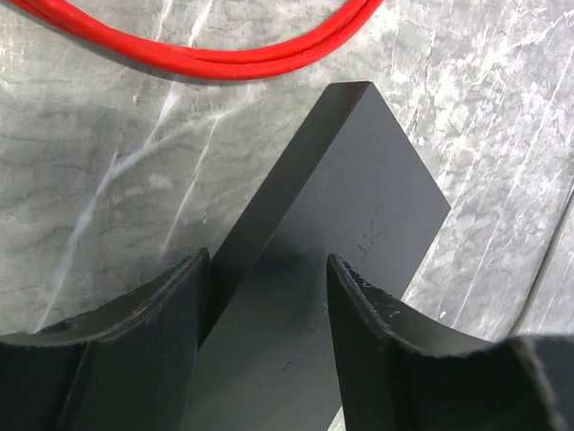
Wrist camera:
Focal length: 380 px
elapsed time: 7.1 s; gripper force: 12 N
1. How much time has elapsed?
7.1 s
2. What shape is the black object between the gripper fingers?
It is a flat rectangular block.
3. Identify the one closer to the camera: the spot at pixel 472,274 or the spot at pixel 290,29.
The spot at pixel 290,29.
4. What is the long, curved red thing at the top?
It looks like a red cable or tube, looped or doubled up.
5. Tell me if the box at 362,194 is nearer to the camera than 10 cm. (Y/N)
N.
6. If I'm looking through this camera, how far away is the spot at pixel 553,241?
Around 40.9 cm.
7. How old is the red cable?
I can't tell its age from the photo.
